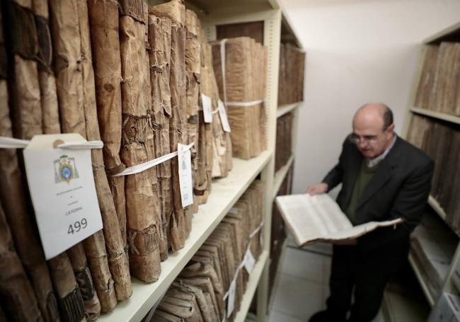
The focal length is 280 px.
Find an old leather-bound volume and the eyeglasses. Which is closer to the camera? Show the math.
Old leather-bound volume: at (161, 114), depth: about 40.6 cm
Eyeglasses: at (365, 137), depth: about 93.4 cm
Comparison: 40.6 < 93.4
Closer: old leather-bound volume
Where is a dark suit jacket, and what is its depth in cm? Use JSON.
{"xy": [385, 190], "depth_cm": 93.5}
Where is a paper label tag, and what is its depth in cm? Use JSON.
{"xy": [61, 192], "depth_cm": 31.9}
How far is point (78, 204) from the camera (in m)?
0.330
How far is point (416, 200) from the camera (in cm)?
88.1
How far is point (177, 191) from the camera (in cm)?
44.8
